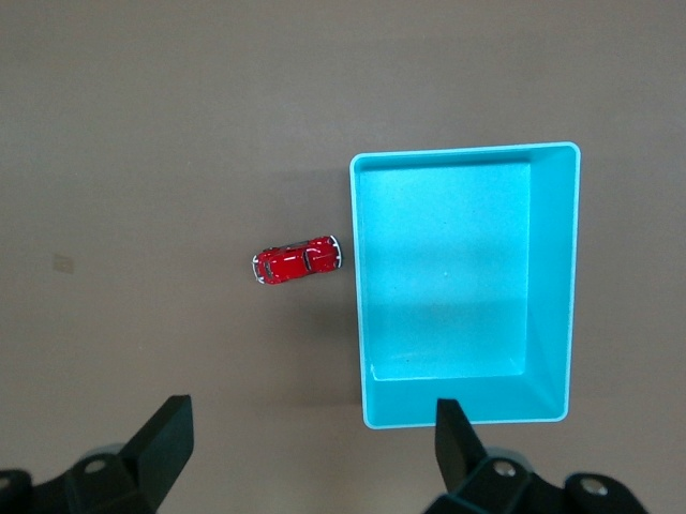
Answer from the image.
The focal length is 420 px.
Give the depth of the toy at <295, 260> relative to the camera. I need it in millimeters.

519 mm

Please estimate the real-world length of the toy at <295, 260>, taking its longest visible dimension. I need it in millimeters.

117 mm

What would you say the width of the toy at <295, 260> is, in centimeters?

4.1 cm

